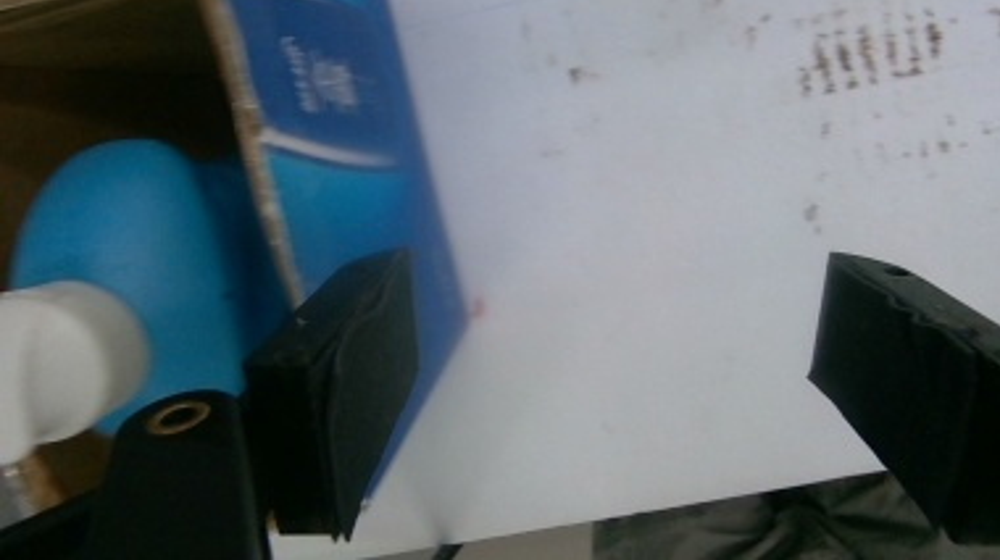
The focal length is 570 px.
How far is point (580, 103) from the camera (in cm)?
29.3
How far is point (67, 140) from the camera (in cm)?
19.3
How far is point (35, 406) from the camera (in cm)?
11.4
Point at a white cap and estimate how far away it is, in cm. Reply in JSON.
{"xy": [72, 329], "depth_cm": 12.0}
